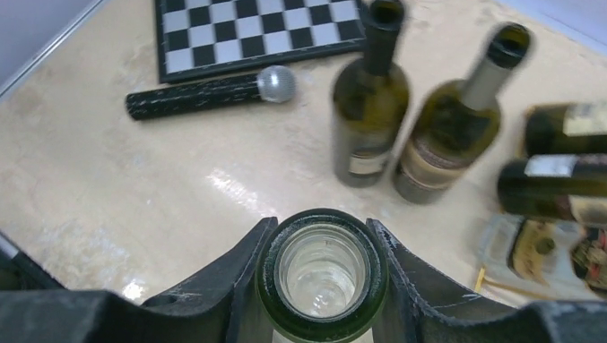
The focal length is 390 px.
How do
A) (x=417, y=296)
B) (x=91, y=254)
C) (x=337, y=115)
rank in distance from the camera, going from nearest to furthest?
(x=417, y=296) → (x=337, y=115) → (x=91, y=254)

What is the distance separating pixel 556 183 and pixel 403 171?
16.3 centimetres

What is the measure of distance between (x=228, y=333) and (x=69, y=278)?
0.527 meters

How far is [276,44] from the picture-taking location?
0.575m

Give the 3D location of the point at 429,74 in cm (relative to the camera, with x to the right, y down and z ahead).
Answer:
(18.6, -14.2, 56.5)

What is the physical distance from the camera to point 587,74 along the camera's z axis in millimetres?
548

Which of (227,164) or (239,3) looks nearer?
(227,164)

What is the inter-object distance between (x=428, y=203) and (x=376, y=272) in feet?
1.399

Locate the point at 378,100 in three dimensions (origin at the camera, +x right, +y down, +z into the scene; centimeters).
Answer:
(6.3, -5.9, 32.5)

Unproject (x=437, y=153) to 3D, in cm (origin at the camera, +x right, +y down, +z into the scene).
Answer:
(12.2, -1.6, 35.0)

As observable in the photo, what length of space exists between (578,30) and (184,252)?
667mm

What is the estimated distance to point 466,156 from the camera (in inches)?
13.33

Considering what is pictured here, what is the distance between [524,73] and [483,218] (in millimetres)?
234

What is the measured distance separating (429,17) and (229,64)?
1.033ft

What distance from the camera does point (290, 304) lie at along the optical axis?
0.101 m

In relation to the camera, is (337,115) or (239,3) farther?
(239,3)

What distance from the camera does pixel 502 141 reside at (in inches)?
20.59

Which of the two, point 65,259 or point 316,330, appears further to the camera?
point 65,259

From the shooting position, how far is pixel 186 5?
0.609 meters

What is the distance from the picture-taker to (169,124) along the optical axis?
568 millimetres

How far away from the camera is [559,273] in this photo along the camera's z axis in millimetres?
361

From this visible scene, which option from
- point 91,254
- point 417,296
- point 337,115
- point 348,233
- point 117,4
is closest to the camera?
point 417,296

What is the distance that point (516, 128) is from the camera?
0.527 metres
